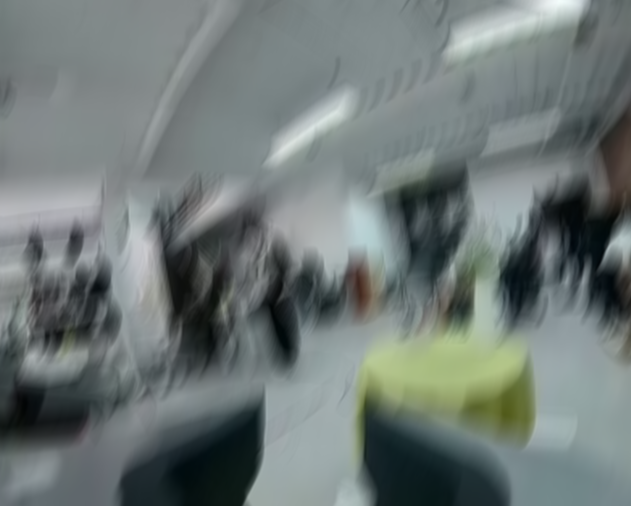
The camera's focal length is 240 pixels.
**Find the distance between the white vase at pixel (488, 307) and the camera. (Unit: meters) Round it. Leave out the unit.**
0.6

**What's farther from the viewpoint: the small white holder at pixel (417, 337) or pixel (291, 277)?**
pixel (291, 277)

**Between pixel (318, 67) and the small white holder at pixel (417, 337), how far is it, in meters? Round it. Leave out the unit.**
2.5

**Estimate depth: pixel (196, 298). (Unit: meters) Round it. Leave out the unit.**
3.6

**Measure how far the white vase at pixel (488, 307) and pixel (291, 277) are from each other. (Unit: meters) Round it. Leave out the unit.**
1.9

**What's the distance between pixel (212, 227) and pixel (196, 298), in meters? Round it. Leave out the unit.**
3.1

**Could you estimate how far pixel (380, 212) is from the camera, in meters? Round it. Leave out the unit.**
5.5

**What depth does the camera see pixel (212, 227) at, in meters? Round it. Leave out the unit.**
6.2

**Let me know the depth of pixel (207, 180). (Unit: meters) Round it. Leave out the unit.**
3.6

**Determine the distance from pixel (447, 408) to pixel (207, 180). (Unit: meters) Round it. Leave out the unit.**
4.0

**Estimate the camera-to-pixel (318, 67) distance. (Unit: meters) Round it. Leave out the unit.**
2.1

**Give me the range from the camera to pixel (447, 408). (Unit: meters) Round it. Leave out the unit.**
0.4

